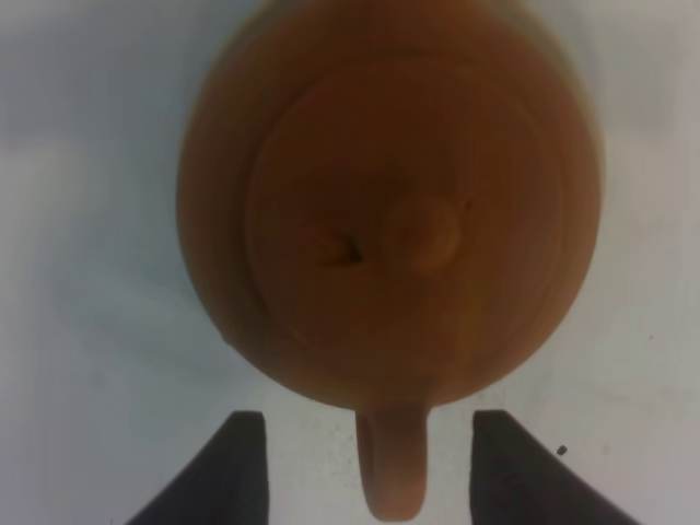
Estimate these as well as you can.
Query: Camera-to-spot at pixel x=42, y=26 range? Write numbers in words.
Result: Seventeen centimetres
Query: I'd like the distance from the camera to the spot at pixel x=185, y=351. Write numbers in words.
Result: Nineteen centimetres
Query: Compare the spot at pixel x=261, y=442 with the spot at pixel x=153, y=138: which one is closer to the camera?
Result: The spot at pixel x=261, y=442
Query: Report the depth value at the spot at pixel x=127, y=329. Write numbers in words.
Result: Nineteen centimetres
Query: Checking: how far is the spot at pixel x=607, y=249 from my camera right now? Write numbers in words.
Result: Eighteen centimetres
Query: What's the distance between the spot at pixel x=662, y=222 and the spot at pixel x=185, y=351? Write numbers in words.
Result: Fourteen centimetres
